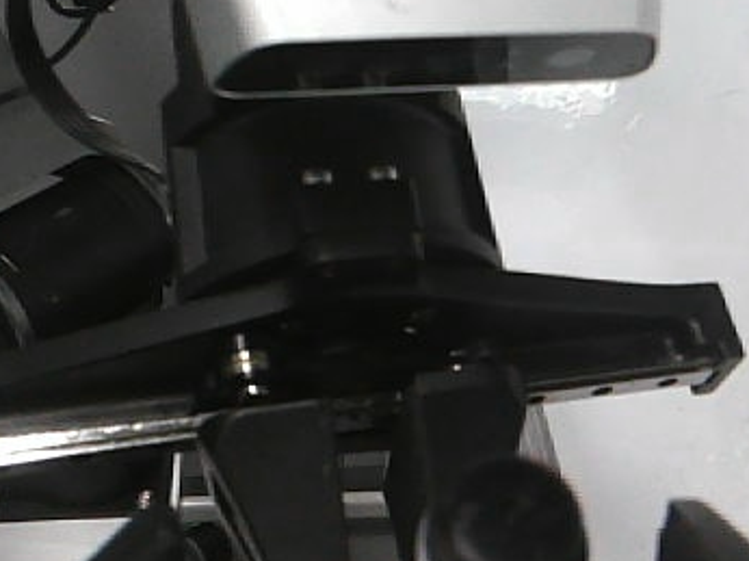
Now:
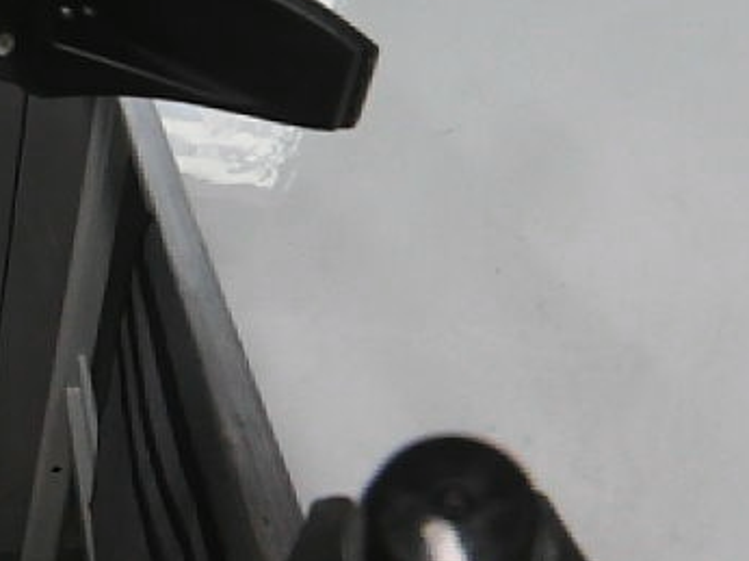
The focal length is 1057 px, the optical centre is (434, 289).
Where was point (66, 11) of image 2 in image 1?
moved
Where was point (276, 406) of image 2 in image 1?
hidden
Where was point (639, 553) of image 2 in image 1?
out of view
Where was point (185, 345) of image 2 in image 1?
hidden
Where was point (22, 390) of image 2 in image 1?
hidden
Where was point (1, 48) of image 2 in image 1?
moved
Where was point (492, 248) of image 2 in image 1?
out of view
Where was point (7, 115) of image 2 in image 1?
hidden
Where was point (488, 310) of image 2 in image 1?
out of view
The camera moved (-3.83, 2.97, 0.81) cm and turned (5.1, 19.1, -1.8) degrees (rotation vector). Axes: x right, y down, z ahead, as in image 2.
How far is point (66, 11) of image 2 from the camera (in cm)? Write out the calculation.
Same point in image 1: it moved, so can't triangulate
Depth ≈ 24.2 cm
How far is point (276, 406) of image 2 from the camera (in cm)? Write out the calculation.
Same point in image 1: hidden, so can't triangulate
Depth ≈ 41.7 cm
